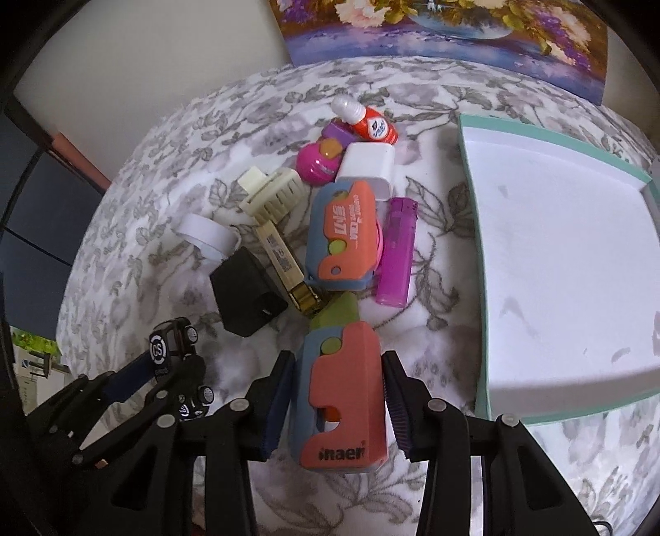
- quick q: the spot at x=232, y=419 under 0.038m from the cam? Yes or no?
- no
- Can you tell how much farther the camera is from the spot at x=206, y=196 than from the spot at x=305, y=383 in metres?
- about 0.146m
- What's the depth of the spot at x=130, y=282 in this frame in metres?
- about 0.249m
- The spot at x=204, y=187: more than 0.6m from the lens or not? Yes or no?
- no
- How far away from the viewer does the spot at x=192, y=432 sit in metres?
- about 0.066m
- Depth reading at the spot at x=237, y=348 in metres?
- about 0.179m
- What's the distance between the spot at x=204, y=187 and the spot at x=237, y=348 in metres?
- about 0.203m
